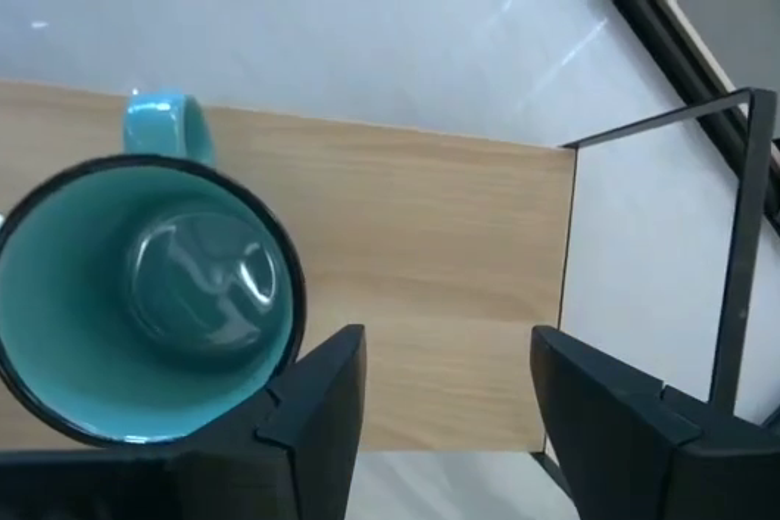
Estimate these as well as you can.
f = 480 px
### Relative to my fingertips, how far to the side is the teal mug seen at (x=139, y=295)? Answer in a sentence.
Seen from the wrist camera, the teal mug seen at (x=139, y=295) is offset from the fingertips by 160 mm to the left.

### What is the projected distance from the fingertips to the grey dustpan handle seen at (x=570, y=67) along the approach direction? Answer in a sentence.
I'd need a view that shows the grey dustpan handle, and this one doesn't.

